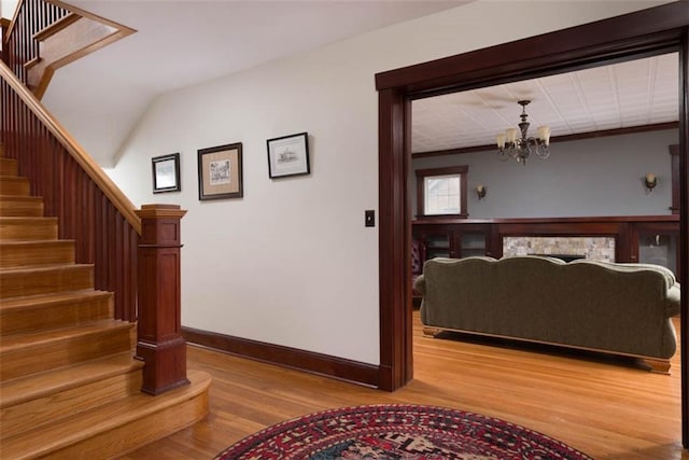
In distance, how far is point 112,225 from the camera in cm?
260

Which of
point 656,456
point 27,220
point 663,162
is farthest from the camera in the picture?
point 663,162

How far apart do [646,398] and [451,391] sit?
3.80 ft

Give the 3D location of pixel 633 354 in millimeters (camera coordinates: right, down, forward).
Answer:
(2116, 914, 3268)

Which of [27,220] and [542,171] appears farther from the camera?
[542,171]

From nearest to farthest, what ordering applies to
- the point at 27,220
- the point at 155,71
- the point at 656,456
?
the point at 656,456
the point at 27,220
the point at 155,71

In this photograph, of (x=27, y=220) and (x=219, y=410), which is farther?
(x=27, y=220)

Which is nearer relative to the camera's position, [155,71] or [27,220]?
[27,220]

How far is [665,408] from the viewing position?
2.53 metres

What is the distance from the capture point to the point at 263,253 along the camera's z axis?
3490mm

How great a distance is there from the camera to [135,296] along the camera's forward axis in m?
2.54

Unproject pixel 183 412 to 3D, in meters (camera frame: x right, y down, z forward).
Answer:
(-0.82, 0.93, 2.28)

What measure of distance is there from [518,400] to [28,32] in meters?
4.54

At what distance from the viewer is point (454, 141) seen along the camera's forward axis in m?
6.84

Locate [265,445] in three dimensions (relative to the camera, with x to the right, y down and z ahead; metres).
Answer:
(-0.36, 0.99, 2.05)

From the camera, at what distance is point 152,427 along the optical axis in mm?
2133

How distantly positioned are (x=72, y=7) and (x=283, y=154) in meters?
1.52

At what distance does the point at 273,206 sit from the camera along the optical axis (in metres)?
3.42

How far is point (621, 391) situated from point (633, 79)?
2829 millimetres

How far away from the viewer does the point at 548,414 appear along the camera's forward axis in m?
2.45

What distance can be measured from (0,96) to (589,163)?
6.92m

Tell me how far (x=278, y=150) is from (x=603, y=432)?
265cm

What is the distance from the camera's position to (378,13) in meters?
2.63
